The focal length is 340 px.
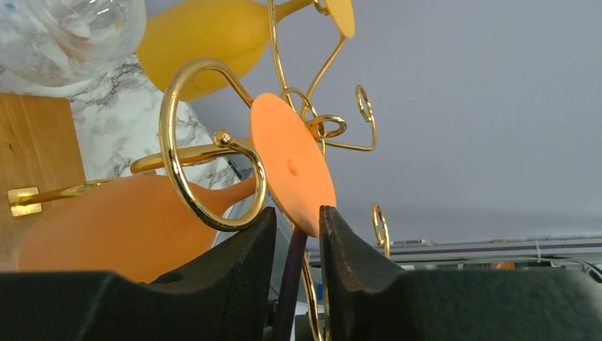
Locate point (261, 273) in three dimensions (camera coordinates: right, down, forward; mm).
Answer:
(-12, 32, 106)

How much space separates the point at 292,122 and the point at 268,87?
39.7 centimetres

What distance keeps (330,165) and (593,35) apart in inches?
16.84

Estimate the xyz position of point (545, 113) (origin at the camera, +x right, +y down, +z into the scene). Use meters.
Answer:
(0.361, -0.084, 0.480)

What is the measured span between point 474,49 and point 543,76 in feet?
0.34

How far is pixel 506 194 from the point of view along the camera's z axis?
1.971 feet

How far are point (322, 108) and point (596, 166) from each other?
1.476 feet

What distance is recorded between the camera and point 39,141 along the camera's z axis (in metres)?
0.35

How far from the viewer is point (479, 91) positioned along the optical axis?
48.4cm

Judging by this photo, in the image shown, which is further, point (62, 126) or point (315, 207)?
point (62, 126)

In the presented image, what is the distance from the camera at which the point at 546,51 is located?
1.394ft

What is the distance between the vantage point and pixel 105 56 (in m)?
0.21

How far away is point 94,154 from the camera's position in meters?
0.42

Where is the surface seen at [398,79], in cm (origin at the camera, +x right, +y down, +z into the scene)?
(14.8, -13.8, 50.3)

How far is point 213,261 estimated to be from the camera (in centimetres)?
8.6

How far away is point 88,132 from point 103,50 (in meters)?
0.25

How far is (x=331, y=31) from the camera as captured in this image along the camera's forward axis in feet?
1.57

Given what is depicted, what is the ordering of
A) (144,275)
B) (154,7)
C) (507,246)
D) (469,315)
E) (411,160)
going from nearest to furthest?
(469,315) → (144,275) → (154,7) → (411,160) → (507,246)

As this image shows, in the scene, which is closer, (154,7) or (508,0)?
(508,0)

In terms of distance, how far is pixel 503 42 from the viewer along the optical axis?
430mm

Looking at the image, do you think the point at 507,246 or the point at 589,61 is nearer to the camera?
the point at 589,61

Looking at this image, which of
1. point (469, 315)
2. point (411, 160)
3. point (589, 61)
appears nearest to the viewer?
point (469, 315)

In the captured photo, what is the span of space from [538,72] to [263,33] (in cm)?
39.3
